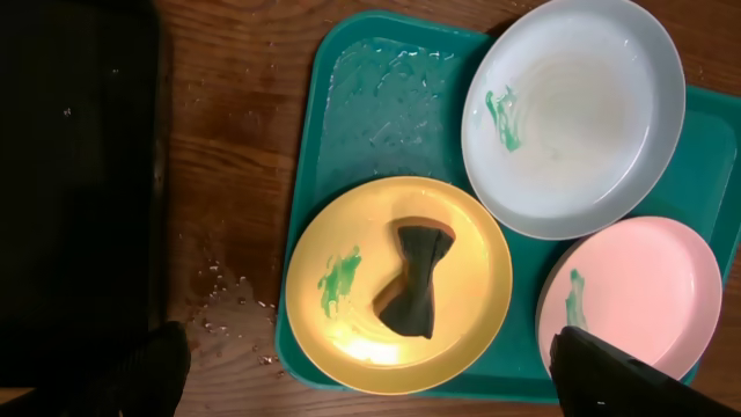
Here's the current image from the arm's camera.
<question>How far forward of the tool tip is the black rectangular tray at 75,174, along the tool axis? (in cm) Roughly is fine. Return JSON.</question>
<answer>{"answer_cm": 18}</answer>
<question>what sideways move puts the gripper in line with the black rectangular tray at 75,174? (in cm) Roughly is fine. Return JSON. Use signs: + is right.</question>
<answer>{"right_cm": -21}</answer>
